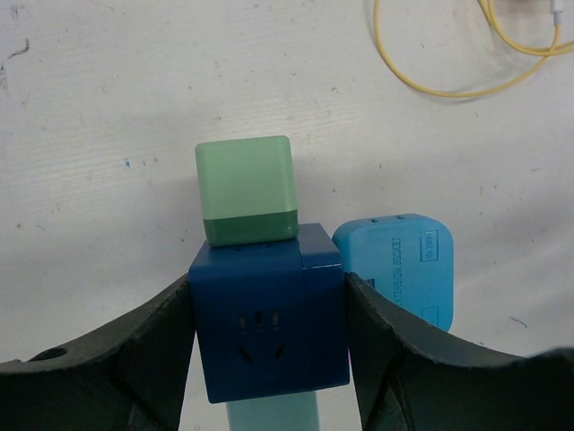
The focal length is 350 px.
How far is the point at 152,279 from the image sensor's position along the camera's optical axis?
9.67 inches

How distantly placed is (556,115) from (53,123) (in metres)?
0.412

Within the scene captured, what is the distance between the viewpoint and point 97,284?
0.237 m

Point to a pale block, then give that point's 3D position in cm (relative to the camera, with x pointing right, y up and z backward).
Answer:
(272, 416), at (-0.9, -9.0, -15.8)

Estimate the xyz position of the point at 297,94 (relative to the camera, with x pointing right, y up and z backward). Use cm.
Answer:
(0.3, 9.2, -26.0)

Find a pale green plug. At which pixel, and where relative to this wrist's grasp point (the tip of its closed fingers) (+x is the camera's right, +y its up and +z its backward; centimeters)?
(246, 189), offset (-1.0, 3.6, 1.2)

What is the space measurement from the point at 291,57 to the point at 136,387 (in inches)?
9.36

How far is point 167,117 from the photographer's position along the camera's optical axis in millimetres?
239

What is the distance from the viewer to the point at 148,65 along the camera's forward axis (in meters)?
0.233

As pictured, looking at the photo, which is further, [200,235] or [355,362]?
[200,235]

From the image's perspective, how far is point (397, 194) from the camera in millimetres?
287

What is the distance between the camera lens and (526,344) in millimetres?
334

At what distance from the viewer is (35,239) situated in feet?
0.740

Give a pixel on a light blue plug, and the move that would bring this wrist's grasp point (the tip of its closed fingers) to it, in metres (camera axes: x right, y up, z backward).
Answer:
(402,265), offset (0.057, 0.003, -0.008)

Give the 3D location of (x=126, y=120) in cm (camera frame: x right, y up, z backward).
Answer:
(-11.2, 6.5, -23.3)

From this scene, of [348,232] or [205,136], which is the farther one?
[205,136]

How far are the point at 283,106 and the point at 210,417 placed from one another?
9.51 inches

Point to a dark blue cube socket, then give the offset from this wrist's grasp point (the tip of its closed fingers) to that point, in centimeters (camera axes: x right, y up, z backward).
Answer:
[268,324], offset (-0.1, -1.6, 1.7)

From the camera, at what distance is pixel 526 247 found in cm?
32.4

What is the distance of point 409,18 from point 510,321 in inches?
11.24

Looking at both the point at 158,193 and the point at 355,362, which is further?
the point at 158,193
